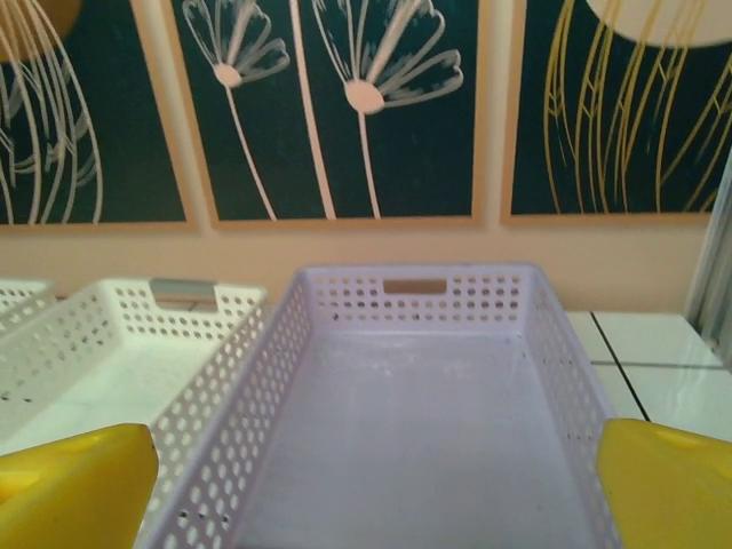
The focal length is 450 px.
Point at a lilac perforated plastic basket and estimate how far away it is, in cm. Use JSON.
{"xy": [420, 406], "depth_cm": 40.1}
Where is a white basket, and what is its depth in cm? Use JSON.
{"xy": [110, 357], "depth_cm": 50.0}
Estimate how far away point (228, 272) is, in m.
0.591
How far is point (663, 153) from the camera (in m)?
0.457
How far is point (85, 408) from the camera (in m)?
0.428
